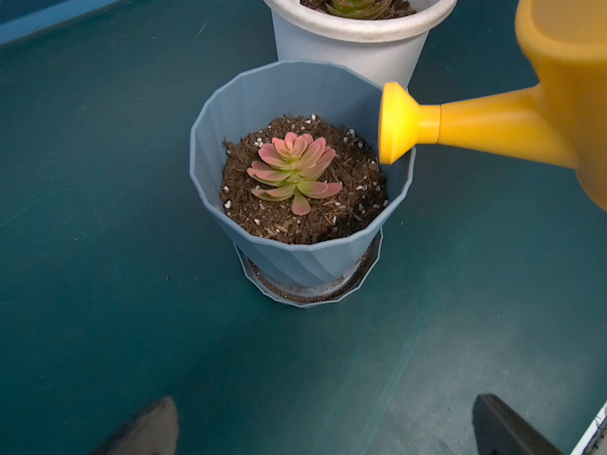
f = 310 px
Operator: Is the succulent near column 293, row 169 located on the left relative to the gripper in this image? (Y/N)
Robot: Y
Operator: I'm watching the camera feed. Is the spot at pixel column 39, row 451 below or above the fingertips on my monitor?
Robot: below
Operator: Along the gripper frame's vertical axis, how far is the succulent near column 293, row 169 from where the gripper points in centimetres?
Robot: 2.4 cm up
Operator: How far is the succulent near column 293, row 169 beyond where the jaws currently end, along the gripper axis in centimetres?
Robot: 13.9 cm
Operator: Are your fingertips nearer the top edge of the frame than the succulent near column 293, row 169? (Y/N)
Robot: N
